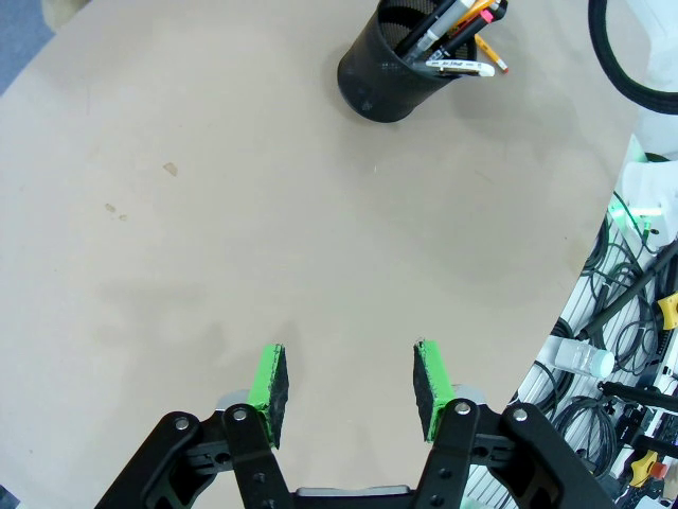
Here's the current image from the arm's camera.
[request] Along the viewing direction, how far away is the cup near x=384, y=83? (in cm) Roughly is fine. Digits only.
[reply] 26
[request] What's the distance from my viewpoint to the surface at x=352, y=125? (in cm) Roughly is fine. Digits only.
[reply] 32
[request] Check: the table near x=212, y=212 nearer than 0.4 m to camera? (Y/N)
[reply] Y
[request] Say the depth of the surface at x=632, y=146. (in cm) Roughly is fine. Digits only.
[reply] 61
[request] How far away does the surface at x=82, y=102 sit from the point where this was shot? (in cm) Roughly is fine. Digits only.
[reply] 25
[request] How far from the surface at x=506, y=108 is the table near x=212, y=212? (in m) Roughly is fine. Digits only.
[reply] 0.32
